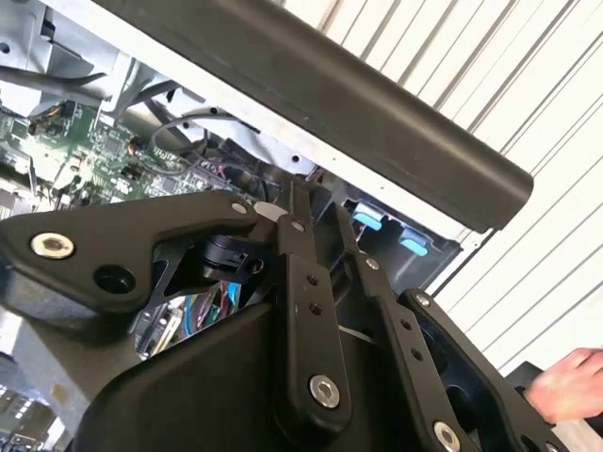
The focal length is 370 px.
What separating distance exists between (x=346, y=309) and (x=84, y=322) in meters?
0.075

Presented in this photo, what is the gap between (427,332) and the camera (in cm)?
11.0

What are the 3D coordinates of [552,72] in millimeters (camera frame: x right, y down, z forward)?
(211, -127, 308)

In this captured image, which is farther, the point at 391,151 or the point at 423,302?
the point at 391,151

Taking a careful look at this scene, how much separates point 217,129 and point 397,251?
151 mm

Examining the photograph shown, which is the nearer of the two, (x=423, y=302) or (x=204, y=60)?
(x=423, y=302)

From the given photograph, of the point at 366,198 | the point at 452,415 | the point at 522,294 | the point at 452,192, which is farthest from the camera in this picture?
the point at 522,294

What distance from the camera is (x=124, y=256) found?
0.073 meters

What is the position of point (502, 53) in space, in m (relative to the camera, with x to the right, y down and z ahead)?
(0.166, -0.140, 0.302)

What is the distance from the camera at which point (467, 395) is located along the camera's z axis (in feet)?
0.313

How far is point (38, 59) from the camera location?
0.741 feet

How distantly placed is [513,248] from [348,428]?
38.3 centimetres

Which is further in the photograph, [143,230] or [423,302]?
[423,302]

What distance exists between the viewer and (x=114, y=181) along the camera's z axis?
0.348 m

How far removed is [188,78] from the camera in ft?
0.540

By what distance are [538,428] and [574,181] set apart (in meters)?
0.348

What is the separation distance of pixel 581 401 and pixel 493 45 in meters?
0.595

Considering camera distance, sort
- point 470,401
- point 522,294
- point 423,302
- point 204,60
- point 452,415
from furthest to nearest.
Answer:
point 522,294 → point 204,60 → point 423,302 → point 470,401 → point 452,415

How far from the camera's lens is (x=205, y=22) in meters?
0.155

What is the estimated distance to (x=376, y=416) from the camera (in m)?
0.075

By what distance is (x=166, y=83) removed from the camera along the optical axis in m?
0.220

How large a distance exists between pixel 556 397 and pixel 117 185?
0.720 m

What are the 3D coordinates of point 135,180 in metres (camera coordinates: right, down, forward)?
(-0.153, -0.041, 0.346)
